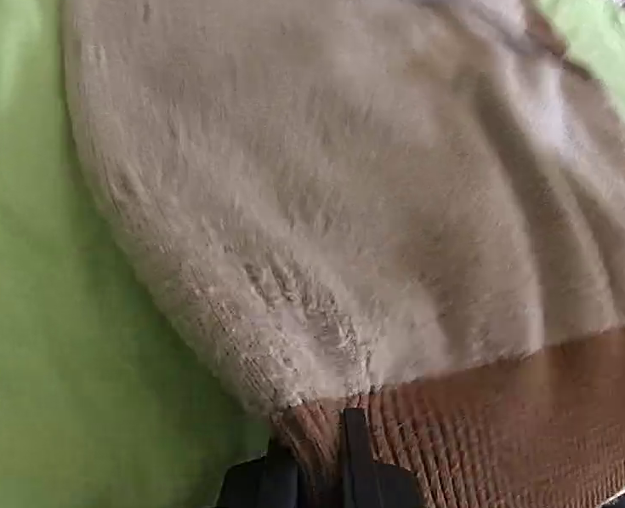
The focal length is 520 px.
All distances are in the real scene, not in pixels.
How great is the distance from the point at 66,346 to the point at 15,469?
33 mm

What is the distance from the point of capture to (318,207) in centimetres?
17.7

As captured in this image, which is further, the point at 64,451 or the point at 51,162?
the point at 51,162

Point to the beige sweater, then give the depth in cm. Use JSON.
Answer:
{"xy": [372, 123], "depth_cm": 21.8}

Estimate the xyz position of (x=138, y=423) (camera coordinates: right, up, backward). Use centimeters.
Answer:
(-4.2, -4.0, -11.7)

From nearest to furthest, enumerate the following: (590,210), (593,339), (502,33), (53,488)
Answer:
(53,488) < (593,339) < (590,210) < (502,33)

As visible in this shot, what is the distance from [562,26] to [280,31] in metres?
0.47

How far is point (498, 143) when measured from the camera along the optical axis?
0.25 m

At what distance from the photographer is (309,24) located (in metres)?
0.26

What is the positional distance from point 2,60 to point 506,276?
204 mm

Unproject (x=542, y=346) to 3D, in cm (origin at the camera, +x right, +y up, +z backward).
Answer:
(8.8, -3.4, -18.5)

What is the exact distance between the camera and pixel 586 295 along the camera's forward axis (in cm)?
20.9

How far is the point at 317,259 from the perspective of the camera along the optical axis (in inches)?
6.36

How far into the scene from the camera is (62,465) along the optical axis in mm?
103

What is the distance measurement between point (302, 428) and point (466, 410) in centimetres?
6.5

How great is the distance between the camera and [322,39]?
250 millimetres

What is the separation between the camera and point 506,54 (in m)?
0.37

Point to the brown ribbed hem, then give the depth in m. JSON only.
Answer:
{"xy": [542, 439], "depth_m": 0.160}

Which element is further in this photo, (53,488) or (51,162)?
(51,162)
